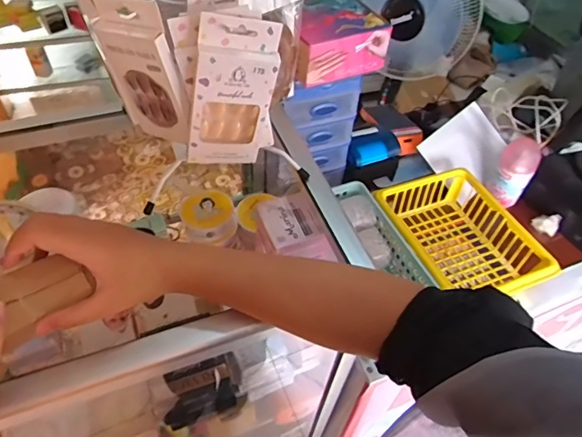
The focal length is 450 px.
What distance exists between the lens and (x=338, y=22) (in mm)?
635

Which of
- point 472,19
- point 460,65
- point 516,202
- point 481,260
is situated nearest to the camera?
point 481,260

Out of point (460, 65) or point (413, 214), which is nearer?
point (413, 214)

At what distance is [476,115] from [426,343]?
692 mm

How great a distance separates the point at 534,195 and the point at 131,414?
30.38 inches

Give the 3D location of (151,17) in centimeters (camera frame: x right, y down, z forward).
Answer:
(-11.1, -16.1, 35.7)

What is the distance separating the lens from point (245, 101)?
40.1 cm

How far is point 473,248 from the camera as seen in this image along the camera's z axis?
0.80 meters

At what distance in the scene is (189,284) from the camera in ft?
1.35

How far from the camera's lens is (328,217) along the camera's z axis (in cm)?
52.1

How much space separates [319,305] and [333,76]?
15.01 inches

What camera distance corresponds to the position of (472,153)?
893mm

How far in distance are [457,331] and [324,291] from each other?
11.7 centimetres

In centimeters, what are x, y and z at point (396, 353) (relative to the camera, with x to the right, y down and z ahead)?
(9.4, 12.0, 39.7)

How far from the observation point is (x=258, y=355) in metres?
0.53

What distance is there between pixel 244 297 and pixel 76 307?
143mm

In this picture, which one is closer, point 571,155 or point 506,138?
point 571,155

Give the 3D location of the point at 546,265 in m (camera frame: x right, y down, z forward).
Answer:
(0.402, 0.074, 0.702)

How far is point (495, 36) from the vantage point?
7.546ft

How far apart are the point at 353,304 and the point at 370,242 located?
346 mm

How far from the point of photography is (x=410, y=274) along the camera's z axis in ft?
2.34

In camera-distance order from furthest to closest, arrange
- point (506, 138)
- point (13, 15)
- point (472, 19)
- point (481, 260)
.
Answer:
1. point (13, 15)
2. point (472, 19)
3. point (506, 138)
4. point (481, 260)

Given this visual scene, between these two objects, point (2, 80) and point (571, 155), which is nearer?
point (571, 155)
